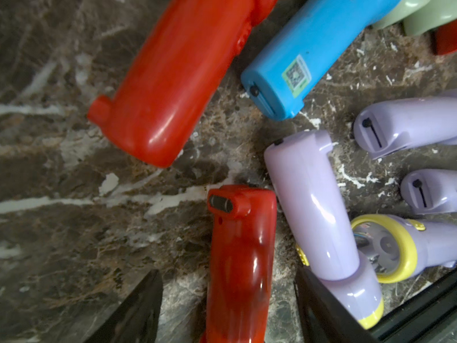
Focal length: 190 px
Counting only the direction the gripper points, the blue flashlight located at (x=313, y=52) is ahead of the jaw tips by 5.8 centimetres.
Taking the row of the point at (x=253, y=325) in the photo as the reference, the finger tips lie above it.
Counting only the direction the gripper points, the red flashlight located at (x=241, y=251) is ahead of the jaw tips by 0.9 centimetres.
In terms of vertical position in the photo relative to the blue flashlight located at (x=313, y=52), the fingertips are further down.
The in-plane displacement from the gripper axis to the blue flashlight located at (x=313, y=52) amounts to 4.6 centimetres to the right and 9.5 centimetres up.
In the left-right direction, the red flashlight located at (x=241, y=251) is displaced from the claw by 0.7 centimetres to the right.
